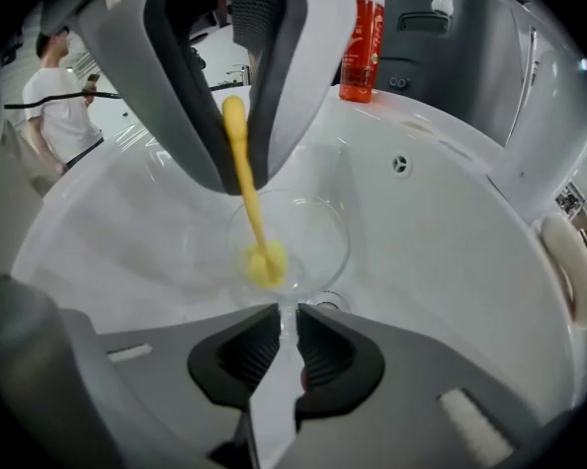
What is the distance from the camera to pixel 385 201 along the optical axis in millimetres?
148

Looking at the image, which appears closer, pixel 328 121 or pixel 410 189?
pixel 410 189

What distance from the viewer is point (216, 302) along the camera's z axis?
15.4 cm

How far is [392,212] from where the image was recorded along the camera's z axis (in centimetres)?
14.1

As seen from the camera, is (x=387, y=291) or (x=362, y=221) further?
(x=362, y=221)

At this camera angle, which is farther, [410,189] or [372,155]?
[372,155]

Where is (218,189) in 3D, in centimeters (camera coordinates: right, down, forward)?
(-3.0, -1.8, 5.5)

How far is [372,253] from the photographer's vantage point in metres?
0.169

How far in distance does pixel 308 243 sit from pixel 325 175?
107mm

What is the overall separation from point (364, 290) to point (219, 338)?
0.162 metres

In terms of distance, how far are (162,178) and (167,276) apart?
5.71 inches

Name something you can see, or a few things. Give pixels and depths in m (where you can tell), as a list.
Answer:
- cup (317,243): 0.195 m
- sink (436,211)
- yellow brush (250,196): 0.064 m

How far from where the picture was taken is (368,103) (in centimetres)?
19.2

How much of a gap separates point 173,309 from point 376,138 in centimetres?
31.9

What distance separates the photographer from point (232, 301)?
0.515 ft

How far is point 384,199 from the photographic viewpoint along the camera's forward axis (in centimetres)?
14.9

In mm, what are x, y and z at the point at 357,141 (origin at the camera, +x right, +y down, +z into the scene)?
(88, -128, 176)

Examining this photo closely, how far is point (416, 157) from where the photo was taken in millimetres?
106
